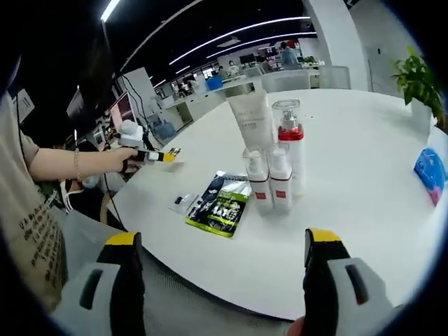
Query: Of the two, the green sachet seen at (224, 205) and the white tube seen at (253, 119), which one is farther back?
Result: It's the green sachet.
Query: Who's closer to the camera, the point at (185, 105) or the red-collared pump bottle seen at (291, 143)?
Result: Closer: the red-collared pump bottle seen at (291, 143)
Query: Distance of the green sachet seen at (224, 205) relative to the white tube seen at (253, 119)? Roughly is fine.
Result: Close to 7 inches.
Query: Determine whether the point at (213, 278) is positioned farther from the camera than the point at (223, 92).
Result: no
